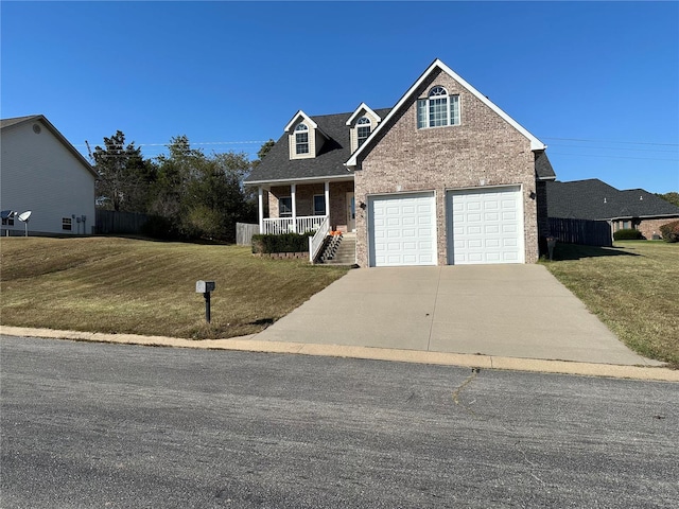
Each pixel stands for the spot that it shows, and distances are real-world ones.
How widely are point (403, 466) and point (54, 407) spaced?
3797mm

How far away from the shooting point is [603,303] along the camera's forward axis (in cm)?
970

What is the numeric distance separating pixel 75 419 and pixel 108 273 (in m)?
12.5

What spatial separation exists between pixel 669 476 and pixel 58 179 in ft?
117

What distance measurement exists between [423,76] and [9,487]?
1663 cm

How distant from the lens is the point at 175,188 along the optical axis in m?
46.2

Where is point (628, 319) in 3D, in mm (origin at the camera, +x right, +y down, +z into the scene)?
(5739, 1295, 8508)

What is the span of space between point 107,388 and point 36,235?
27847mm

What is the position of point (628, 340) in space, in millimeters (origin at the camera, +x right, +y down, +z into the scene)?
(4959, 1483, 7352)

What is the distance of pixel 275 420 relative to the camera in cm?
427

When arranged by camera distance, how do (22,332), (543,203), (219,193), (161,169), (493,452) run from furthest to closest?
(161,169), (219,193), (543,203), (22,332), (493,452)

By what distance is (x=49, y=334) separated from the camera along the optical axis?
8609mm

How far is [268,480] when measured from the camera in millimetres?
3148

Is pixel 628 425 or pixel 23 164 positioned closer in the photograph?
pixel 628 425

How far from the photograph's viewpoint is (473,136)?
52.3 feet

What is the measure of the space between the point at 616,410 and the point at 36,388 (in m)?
6.70

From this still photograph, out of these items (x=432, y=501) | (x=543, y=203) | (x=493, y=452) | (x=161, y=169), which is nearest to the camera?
(x=432, y=501)

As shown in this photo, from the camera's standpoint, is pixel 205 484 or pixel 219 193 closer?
pixel 205 484

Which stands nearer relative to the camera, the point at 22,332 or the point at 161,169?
the point at 22,332

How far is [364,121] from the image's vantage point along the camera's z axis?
73.0 feet

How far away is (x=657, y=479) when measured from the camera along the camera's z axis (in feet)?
10.4

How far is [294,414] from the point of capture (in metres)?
4.44

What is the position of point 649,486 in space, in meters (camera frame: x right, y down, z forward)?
(2.23, 1.66, 3.08)
